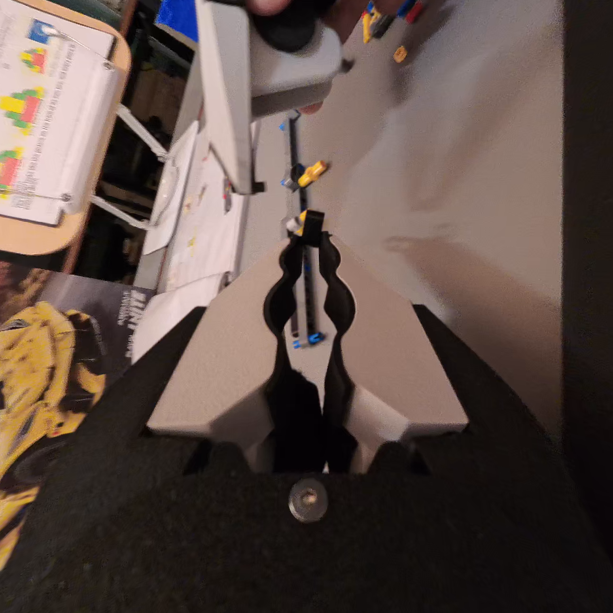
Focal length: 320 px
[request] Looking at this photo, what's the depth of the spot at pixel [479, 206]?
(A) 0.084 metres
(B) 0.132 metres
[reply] B
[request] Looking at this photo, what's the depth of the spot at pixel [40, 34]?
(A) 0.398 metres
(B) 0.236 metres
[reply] A
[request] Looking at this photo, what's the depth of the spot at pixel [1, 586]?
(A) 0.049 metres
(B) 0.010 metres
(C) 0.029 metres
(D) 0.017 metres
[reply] A
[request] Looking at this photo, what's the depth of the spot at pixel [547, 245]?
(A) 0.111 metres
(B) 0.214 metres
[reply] A
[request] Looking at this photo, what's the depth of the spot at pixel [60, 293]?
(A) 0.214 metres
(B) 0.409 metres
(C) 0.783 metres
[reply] B
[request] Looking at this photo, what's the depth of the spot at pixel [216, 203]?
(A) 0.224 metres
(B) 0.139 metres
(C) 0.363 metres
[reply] C
